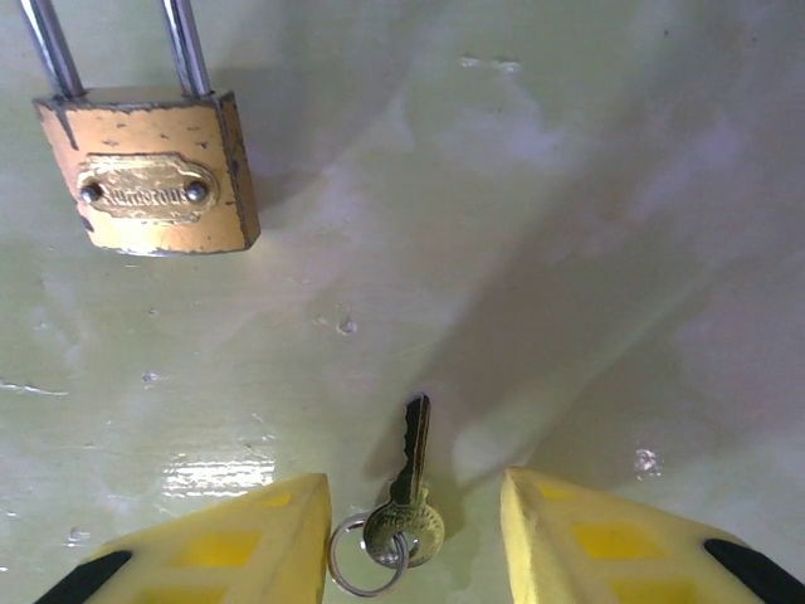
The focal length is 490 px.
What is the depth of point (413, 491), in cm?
9.4
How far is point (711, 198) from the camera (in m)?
0.09
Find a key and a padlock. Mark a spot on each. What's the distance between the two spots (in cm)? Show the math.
Key: at (411, 459), depth ≈ 9.5 cm
Padlock: at (149, 176), depth ≈ 7.7 cm
Offset across the image ≈ 6.6 cm
Depth offset = 9.5 - 7.7 = 1.8 cm
Straight-line distance = √(offset across the image² + depth offset²) = √(6.6² + 1.8²) = 6.8 cm
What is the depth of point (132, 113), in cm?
7.2
